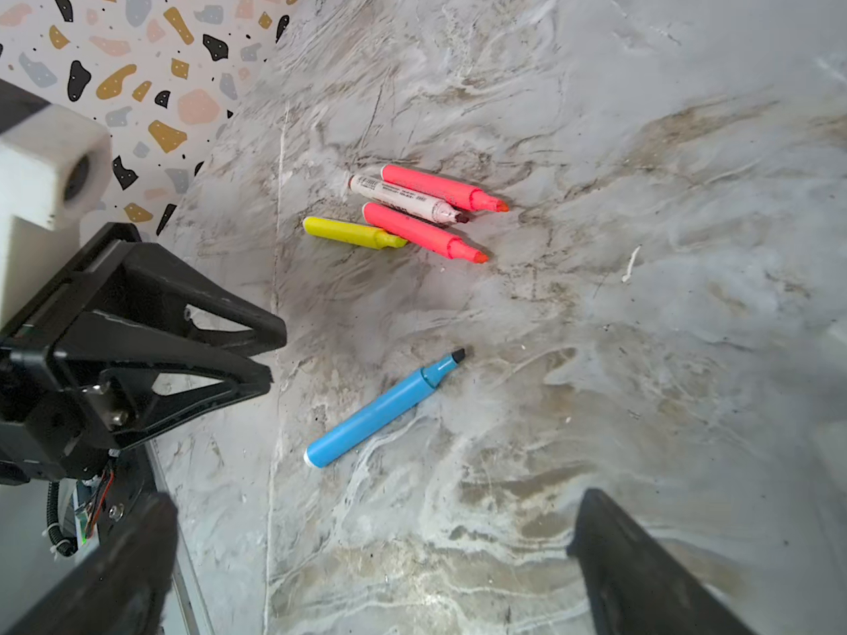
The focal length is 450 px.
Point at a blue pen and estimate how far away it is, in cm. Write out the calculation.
Position in the image: (381, 409)
Endpoints: (310, 462), (465, 353)
Span in pixels = sqrt((465 - 310)^2 + (462 - 353)^2) = 189 px
Physical span ≈ 11.8 cm
Depth = focal length * physical span / span in pixels = 450 * 11.8 / 189 = 28.1 cm
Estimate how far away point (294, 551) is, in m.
0.278
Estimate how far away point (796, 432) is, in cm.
16.0
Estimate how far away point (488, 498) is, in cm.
21.9
